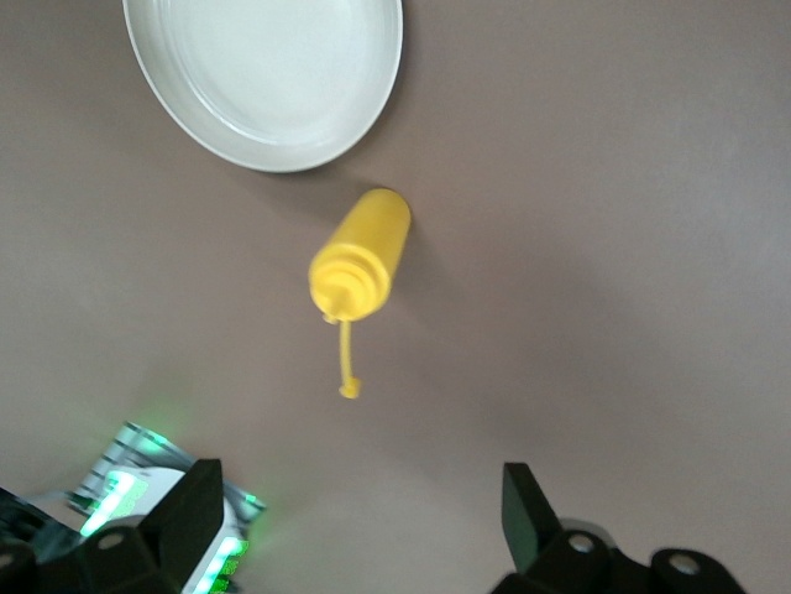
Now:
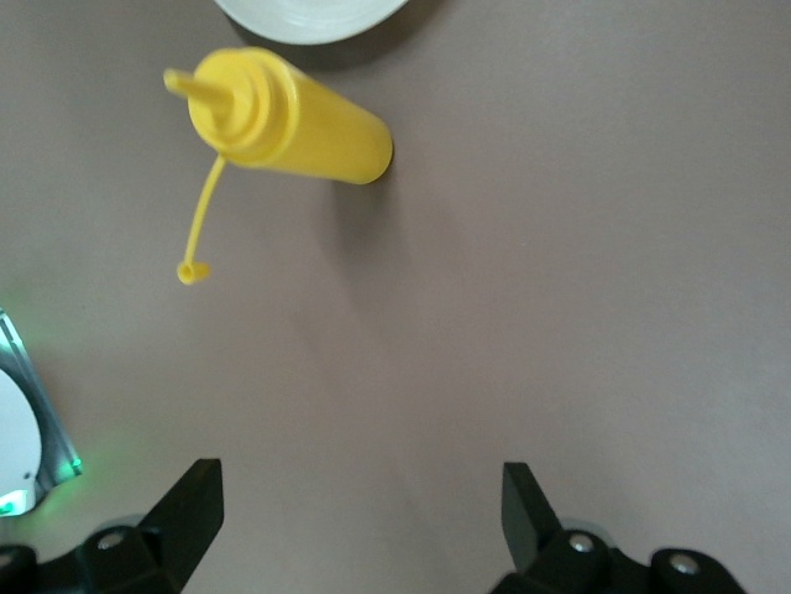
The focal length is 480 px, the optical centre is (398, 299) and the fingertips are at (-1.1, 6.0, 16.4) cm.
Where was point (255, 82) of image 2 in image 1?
[358, 276]
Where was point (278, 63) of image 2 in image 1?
[362, 250]
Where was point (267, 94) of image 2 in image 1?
[369, 279]
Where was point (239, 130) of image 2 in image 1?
[359, 308]
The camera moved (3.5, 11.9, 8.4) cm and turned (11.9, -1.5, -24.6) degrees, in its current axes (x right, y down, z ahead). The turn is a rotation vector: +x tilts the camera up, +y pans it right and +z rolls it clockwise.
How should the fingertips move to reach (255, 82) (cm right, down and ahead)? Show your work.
Same point in image 1: (358, 276)
Lens distortion: small
Corrected for the turn = (358, 276) rotated by (-11.9, 1.5, 24.6) degrees = (362, 361)
Parallax in y = 361 − 82 = 279 px
Pixels from centre = 361 − 299 = 62 px
Depth = (focal length × move down − pixels from centre × move ahead) / parallax = (480 × 11.9 − 62 × 8.4) / 279 = (5712 − 520.8) / 279 = 5191.2 / 279 = 18.6 cm
Right of the camera = (x − centre x) × depth / focal length = (255 − 398) × 18.6 / 480 = -5.5 cm
Down from the camera = (y − centre y) × depth / focal length = (82 − 299) × 18.6 / 480 = -8.4 cm
Offset = (right, down, depth) − fingertips = (-5.5, -8.4, 18.6) − (-1.1, 6.0, 16.4) = (-4.4, -14.4, 2.2) cm
Would the fingertips close on that exact spot? no
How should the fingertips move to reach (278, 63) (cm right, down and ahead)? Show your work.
Same point in image 1: (362, 250)
Lens distortion: small
Corrected for the turn = (362, 250) rotated by (-11.9, 1.5, 24.6) degrees = (377, 339)
Parallax in y = 339 − 63 = 276 px
Pixels from centre = 339 − 299 = 40 px
Depth = (focal length × move down − pixels from centre × move ahead) / parallax = (480 × 11.9 − 40 × 8.4) / 276 = (5712 − 336) / 276 = 5376 / 276 = 19.5 cm
Right of the camera = (x − centre x) × depth / focal length = (278 − 398) × 19.5 / 480 = -4.9 cm
Down from the camera = (y − centre y) × depth / focal length = (63 − 299) × 19.5 / 480 = -9.6 cm
Offset = (right, down, depth) − fingertips = (-4.9, -9.6, 19.5) − (-1.1, 6.0, 16.4) = (-3.8, -15.6, 3.1) cm
Would the fingertips close on that exact spot? no
